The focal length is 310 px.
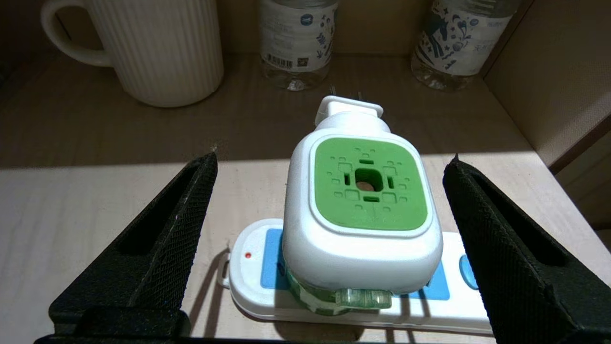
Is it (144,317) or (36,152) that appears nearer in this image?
(144,317)

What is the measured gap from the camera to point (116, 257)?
0.072m

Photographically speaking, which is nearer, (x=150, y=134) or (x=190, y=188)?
(x=190, y=188)

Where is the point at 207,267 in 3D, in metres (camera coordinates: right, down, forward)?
(-0.059, 0.057, 0.188)

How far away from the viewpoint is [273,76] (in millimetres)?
286

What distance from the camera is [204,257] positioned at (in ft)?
0.629

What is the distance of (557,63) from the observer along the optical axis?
0.252m

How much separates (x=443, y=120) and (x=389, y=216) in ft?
0.769

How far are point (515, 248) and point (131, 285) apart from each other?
0.297ft

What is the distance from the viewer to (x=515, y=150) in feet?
0.897

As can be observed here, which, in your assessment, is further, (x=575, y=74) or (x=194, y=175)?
(x=575, y=74)

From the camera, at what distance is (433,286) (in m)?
0.164

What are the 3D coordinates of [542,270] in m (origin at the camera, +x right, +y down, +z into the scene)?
(0.055, 0.022, 0.071)

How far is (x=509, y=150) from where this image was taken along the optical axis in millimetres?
273

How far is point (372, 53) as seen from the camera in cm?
34.7

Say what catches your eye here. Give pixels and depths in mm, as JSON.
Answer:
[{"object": "ribbed cream mug", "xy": [158, 48], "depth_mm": 226}]

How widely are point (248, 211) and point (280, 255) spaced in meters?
0.053

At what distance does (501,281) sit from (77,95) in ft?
1.069
